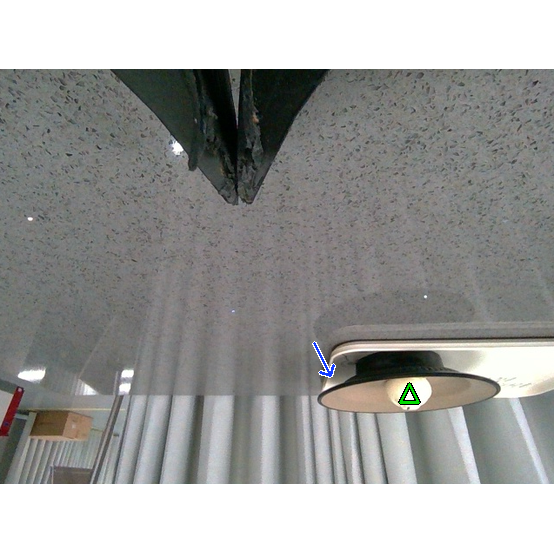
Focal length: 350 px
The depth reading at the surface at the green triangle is 0.439 meters.
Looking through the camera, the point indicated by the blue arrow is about 0.533 meters away.
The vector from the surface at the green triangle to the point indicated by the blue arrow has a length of 0.128 meters.
